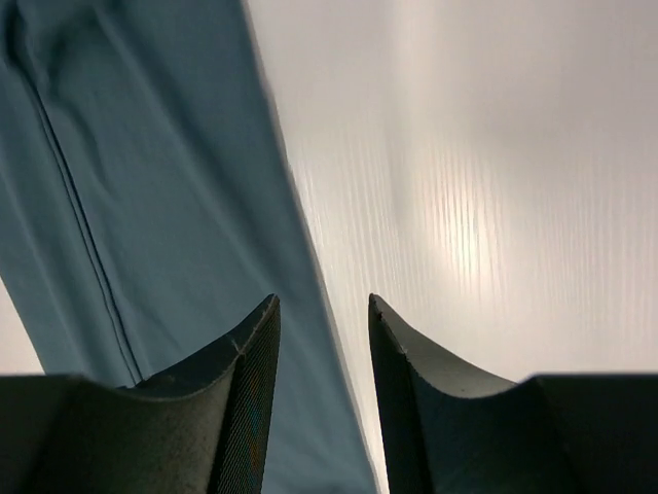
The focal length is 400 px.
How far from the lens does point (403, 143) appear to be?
0.23 metres

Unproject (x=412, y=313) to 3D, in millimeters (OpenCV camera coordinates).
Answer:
(55, 42, 257)

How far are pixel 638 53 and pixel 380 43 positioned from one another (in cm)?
13.1

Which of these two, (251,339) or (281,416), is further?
(281,416)

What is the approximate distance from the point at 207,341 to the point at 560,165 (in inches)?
9.91

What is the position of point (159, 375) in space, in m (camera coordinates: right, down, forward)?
(-0.033, 0.025, 0.079)

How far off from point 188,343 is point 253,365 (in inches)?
8.52

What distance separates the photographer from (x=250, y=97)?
0.23 meters

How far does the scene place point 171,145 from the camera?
0.824 feet

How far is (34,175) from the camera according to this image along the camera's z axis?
27.1 cm

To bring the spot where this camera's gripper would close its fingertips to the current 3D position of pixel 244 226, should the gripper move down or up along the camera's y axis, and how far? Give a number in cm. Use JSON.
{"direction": "up", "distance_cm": 3.4}

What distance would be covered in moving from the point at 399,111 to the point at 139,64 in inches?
6.23

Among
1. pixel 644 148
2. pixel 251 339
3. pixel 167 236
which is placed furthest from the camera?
pixel 167 236

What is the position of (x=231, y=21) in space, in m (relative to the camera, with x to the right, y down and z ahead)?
(-0.053, -0.127, 0.224)

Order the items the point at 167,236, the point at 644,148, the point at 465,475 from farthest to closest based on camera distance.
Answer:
the point at 167,236 → the point at 644,148 → the point at 465,475

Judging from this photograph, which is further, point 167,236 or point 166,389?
point 167,236

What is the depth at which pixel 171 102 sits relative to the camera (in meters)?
0.24

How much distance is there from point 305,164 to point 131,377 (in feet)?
0.70

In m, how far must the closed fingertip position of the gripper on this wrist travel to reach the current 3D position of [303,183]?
0.12

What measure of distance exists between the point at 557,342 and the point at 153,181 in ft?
0.90

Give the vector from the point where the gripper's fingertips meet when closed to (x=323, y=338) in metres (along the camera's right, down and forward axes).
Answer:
(-0.001, 0.040, 0.122)

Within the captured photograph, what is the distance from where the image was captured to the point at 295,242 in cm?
25.6

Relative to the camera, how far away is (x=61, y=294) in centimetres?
29.3

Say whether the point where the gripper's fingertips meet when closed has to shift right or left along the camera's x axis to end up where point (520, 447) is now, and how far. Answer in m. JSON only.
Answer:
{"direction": "right", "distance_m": 0.021}

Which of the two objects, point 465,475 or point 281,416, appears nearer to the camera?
point 465,475

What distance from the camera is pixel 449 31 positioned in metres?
0.21

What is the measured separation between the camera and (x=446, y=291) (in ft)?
0.82
